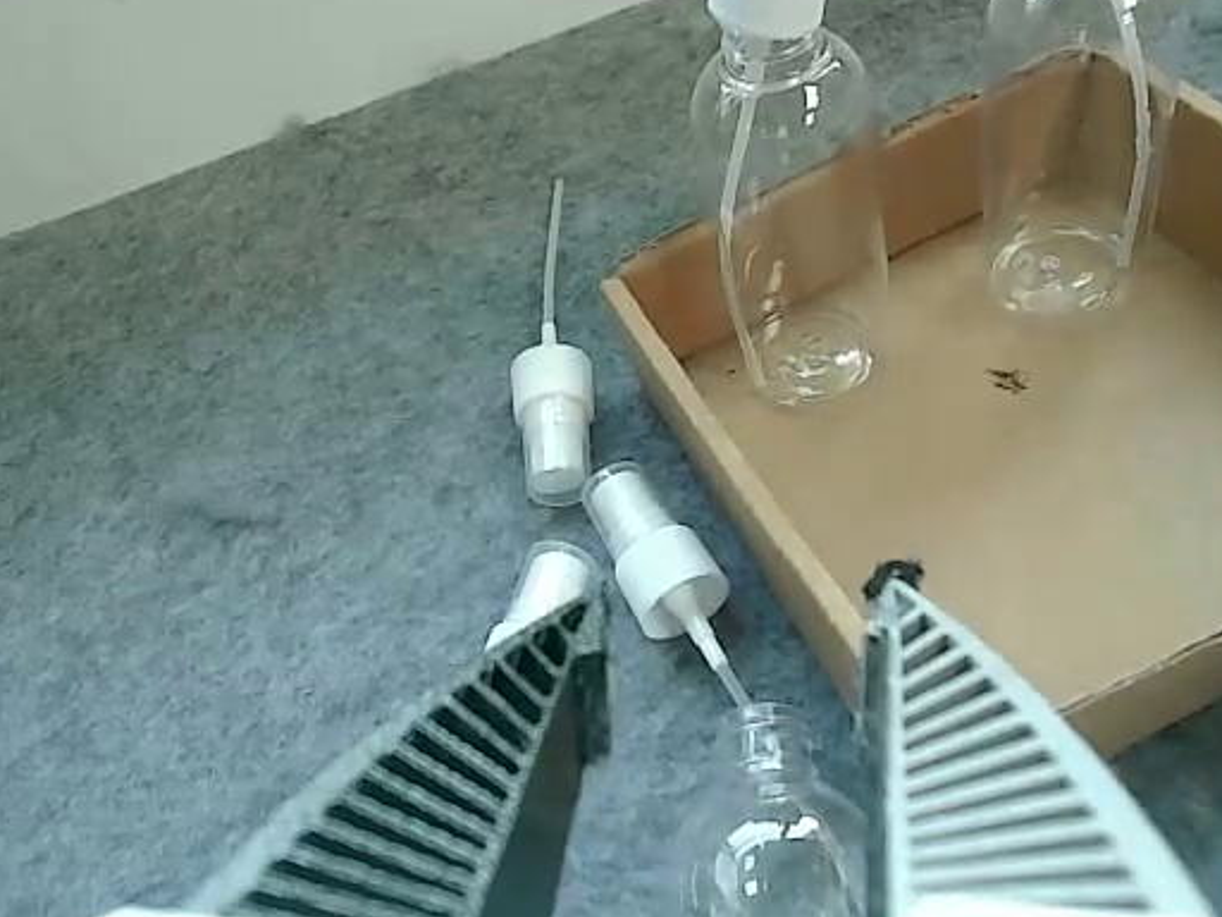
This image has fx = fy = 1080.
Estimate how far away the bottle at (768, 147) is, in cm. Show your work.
Actual size ~ 3.8 cm
Edges: (698, 155), (874, 135)
Size in the image = sqrt((874 - 698)**2 + (155 - 135)**2) = 177 px
Distance = focal length * actual size / size in the image = 1080 * 3.8 / 177 = 23.2 cm
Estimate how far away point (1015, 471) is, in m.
0.262
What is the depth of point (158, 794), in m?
0.262
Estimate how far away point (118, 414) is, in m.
0.349
